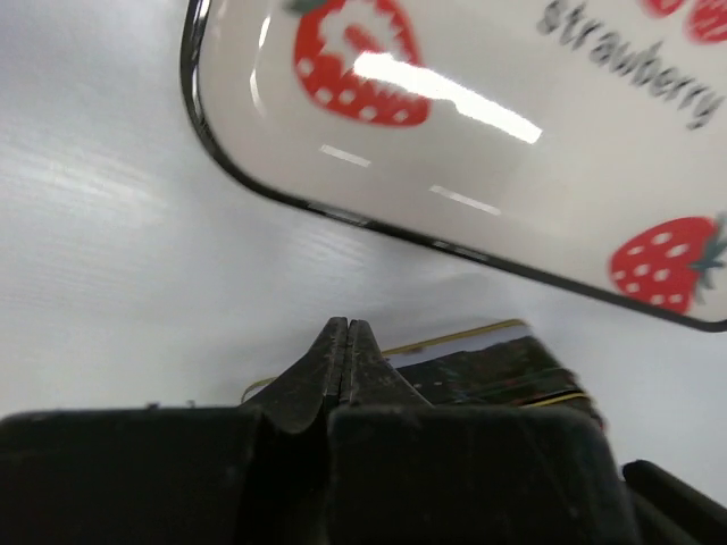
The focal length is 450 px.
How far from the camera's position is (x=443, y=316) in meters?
0.240

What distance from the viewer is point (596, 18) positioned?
18.0cm

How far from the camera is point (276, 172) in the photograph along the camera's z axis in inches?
7.07

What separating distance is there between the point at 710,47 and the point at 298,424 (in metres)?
0.245

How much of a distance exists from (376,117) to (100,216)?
0.388 feet

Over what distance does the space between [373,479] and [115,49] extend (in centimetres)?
17.5

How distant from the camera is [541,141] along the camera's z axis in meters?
0.201

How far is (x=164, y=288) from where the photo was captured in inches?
7.81

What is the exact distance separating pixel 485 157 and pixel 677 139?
4.03 inches

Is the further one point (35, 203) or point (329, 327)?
point (35, 203)

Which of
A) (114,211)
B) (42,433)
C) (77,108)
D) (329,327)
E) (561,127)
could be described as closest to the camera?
(42,433)

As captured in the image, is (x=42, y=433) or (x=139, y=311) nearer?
(x=42, y=433)

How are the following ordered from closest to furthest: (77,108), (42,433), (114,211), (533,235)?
1. (42,433)
2. (77,108)
3. (114,211)
4. (533,235)

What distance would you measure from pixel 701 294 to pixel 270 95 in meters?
0.275

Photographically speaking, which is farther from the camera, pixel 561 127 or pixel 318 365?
pixel 561 127

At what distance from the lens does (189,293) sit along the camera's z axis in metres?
0.202

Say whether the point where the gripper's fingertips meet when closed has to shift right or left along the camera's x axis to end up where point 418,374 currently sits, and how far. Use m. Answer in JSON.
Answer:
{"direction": "right", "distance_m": 0.032}

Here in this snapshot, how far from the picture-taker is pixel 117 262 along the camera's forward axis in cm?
18.8

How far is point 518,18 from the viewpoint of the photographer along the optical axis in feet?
0.569

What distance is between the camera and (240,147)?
0.554 feet

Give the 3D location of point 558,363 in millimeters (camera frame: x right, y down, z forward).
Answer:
(97, 43, 225)

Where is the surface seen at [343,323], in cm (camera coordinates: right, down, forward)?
(-0.7, 1.4, 13.7)

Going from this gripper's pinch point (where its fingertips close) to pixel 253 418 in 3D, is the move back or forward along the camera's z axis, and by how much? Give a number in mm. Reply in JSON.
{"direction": "back", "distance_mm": 110}

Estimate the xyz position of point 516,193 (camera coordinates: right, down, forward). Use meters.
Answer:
(0.071, -0.041, 0.211)

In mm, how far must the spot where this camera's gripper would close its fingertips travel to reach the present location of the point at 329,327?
19

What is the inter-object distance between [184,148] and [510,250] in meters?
0.158

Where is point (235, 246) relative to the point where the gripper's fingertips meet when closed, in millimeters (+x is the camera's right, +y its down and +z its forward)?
(-52, -30, 47)
